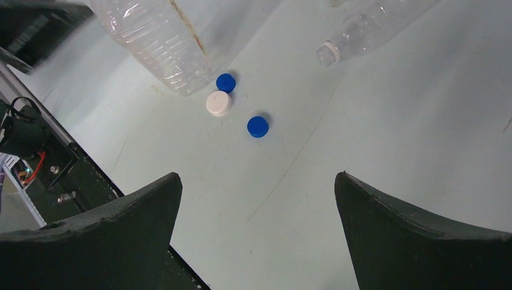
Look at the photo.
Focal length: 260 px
Seen from the wrist camera, the white cap at [219, 104] is offset from the fingertips by 6.0 centimetres to the left.
The horizontal offset in the image from the tool tip to the bottle at [148, 25] is 12.8 centimetres to the left.
Only counting the approach direction, the blue cap at [258, 124] is forward of the fingertip plane by 18.4 centimetres.
The forward offset of the bottle at [148, 25] from the gripper's fingertips along the gripper's pointing direction is 21.8 centimetres.
